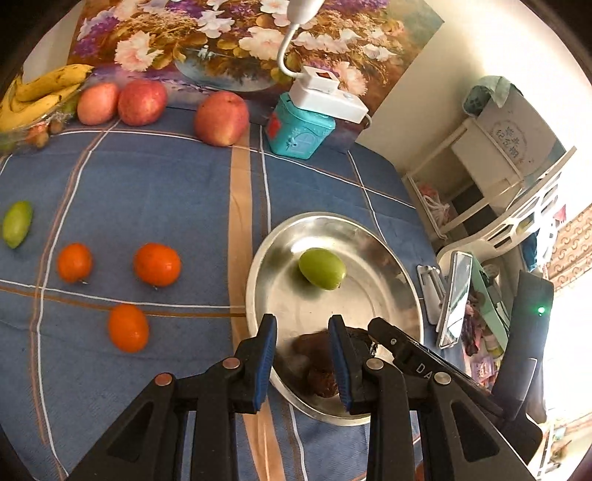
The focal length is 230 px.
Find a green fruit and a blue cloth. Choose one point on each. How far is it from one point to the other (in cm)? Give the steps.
Green fruit: at (323, 269), depth ≈ 22.6 cm
Blue cloth: at (120, 189), depth ≈ 17.7 cm
Gap across the image ≈ 23.0 cm
Depth gap = 22.6 - 17.7 = 4.9 cm
Distance = sqrt(gap across the image^2 + depth gap^2) = sqrt(23.0^2 + 4.9^2) = 23.5 cm
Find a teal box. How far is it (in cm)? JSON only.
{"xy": [295, 132], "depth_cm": 28.7}
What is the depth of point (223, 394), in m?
0.059
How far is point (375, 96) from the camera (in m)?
0.327
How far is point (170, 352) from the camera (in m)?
0.151
